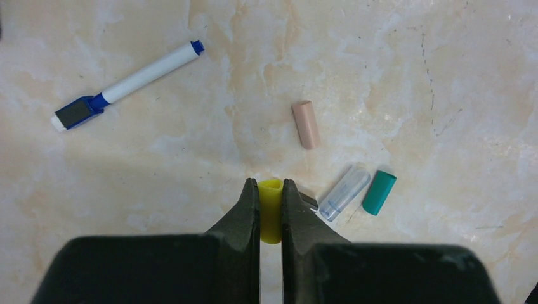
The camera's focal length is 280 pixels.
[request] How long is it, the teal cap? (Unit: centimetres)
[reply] 3.1 centimeters
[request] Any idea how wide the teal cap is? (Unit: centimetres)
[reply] 1.3 centimeters
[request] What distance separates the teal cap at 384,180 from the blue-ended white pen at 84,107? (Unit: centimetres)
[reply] 20.2 centimeters
